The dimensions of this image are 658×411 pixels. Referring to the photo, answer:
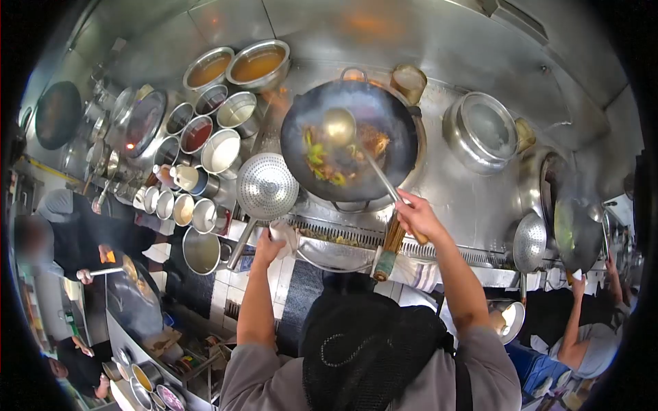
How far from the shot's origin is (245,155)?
733 millimetres

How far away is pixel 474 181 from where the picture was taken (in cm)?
74.5

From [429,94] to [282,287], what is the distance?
60.91 inches

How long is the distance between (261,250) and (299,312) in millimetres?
1032

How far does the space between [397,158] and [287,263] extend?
1.108 meters

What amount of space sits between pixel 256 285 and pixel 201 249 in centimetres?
70.7

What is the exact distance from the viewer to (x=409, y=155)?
25.56 inches

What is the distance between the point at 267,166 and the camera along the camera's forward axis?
30.45 inches

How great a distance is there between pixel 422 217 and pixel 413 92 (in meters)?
0.598

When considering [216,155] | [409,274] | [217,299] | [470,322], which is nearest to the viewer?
[470,322]

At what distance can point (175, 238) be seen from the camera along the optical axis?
1615 millimetres

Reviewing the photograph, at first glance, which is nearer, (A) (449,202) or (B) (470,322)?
(B) (470,322)

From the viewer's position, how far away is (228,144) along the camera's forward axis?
774 millimetres

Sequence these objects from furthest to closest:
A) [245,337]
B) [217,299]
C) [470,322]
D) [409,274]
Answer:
1. [217,299]
2. [409,274]
3. [245,337]
4. [470,322]

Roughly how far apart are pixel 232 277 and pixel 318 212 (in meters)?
1.182

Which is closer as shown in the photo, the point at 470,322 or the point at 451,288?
the point at 470,322

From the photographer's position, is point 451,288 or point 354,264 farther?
point 354,264

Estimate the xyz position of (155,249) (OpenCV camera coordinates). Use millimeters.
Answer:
(-1877, 491, 1668)

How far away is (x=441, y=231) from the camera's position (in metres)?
0.425

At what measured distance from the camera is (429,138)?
826 mm

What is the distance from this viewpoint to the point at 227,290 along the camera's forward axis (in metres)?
1.472

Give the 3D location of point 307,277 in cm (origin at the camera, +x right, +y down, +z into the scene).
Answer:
(-14.7, 51.5, 141.7)

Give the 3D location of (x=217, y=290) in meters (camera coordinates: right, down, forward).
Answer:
(-0.921, 0.719, 1.472)
